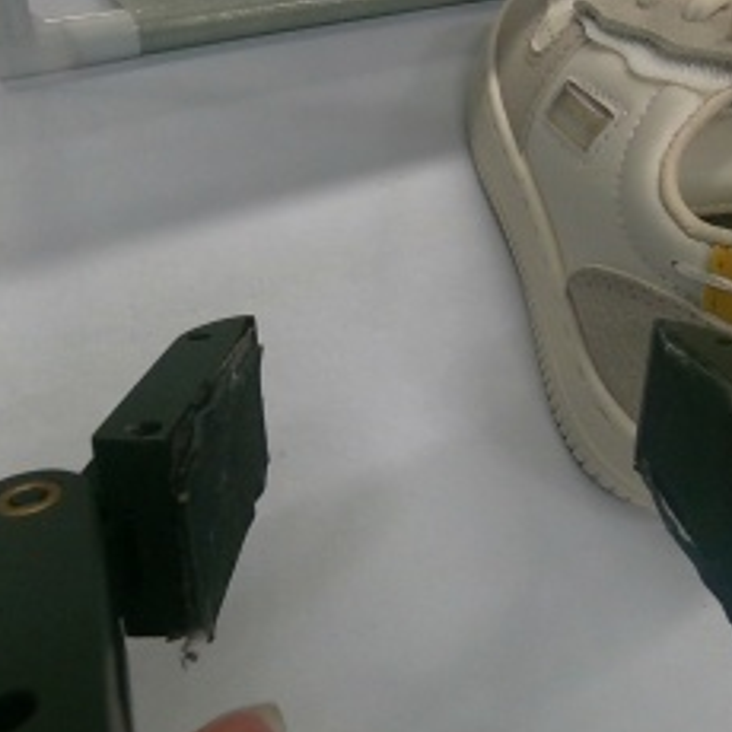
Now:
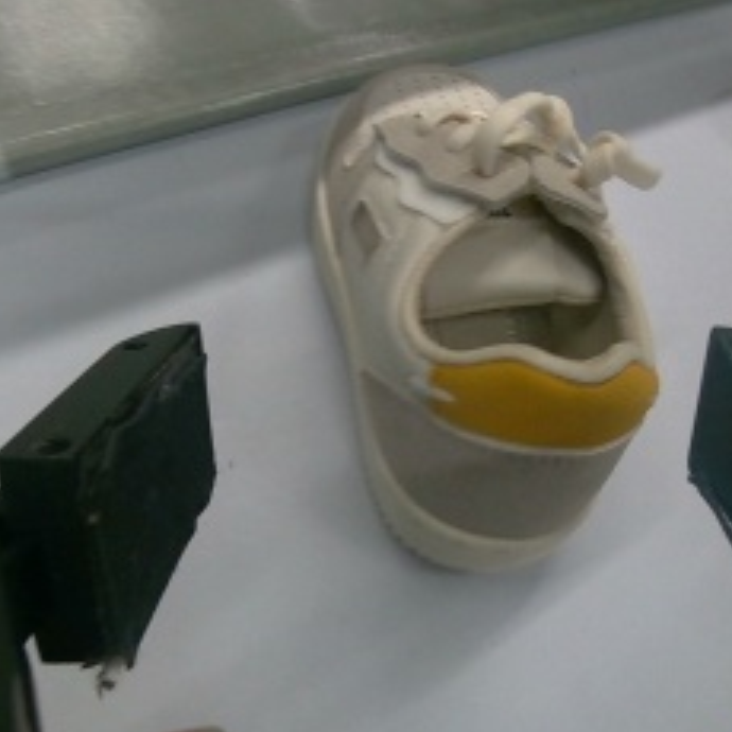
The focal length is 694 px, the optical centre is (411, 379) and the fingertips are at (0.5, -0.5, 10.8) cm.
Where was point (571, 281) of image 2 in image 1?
out of view
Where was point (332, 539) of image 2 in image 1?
[514, 471]
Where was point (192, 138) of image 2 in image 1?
[335, 30]
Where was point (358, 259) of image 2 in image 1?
[562, 149]
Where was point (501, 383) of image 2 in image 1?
out of view
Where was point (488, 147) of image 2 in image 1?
out of view
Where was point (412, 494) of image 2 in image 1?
[631, 417]
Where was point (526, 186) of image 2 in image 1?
out of view
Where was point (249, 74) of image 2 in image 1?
out of view
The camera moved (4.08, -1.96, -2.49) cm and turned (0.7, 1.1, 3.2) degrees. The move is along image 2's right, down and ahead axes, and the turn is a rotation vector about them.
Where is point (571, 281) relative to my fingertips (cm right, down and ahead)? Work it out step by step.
Same point in image 1: out of view, so can't triangulate
Estimated depth ≈ 16.8 cm
Right of the camera = (x - centre x) × depth / focal length = (571 - 411) × 16.8 / 694 = 3.9 cm
Down from the camera = (y - centre y) × depth / focal length = (281 - 379) × 16.8 / 694 = -2.4 cm
Offset = (right, down, depth) - fingertips = (3.9, -2.4, 16.8) - (0.5, -0.5, 10.8) = (3.4, -1.9, 6.0) cm
Is that point where the fingertips would close? no
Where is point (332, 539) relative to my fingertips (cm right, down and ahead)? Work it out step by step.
Same point in image 1: (514, 471)
Lens distortion: small
Corrected for the turn = (514, 471) rotated by (-0.7, -1.1, -3.2) degrees = (506, 474)
Disparity in x = 506 - 332 = 174 px
Pixels from centre = 506 - 411 = 95 px
Depth = (focal length × move right - pixels from centre × move ahead) / disparity = (694 × 4.08 - 95 × (-2.49)) / 174 = (2831.52 - (-236.55)) / 174 = 3068.07 / 174 = 17.6 cm
Right of the camera = (x - centre x) × depth / focal length = (332 - 411) × 17.6 / 694 = -2.0 cm
Down from the camera = (y - centre y) × depth / focal length = (539 - 379) × 17.6 / 694 = 4.1 cm
Offset = (right, down, depth) - fingertips = (-2.0, 4.1, 17.6) - (0.5, -0.5, 10.8) = (-2.5, 4.6, 6.8) cm
Is that point where the fingertips would close? no
